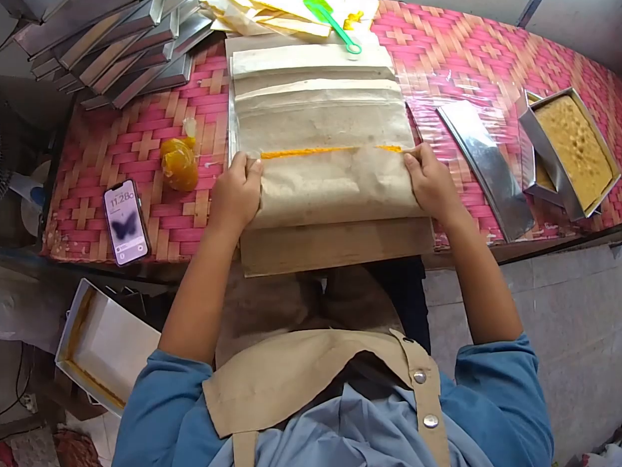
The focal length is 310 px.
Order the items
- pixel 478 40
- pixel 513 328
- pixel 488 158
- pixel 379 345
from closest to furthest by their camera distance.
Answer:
pixel 379 345 → pixel 513 328 → pixel 488 158 → pixel 478 40

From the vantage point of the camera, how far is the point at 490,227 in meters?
0.47

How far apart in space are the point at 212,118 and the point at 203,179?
119 mm

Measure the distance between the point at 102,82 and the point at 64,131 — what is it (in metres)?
0.22

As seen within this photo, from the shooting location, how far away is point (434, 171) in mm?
396

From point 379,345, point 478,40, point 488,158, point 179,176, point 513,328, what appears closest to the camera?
point 379,345

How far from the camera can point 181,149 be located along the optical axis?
44.3cm

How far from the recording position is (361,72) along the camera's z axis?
0.50 m

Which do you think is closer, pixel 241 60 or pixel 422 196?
pixel 422 196

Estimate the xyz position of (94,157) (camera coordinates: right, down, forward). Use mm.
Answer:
(-435, -149, 490)

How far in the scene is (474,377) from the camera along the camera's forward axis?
32.7cm

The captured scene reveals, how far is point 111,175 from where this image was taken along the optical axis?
480 millimetres

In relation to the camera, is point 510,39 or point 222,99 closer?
point 222,99

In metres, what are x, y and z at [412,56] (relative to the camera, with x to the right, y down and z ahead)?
(0.221, -0.369, 0.543)

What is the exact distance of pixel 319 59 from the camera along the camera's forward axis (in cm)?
49.7

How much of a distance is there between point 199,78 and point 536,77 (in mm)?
819

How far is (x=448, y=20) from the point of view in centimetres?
57.7

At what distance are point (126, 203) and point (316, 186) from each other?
0.33 metres

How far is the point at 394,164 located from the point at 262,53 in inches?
12.43

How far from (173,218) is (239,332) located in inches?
8.83

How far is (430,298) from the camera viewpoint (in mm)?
1134

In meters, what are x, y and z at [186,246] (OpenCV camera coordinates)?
(-0.197, 0.023, 0.459)

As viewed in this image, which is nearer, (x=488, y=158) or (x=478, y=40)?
(x=488, y=158)
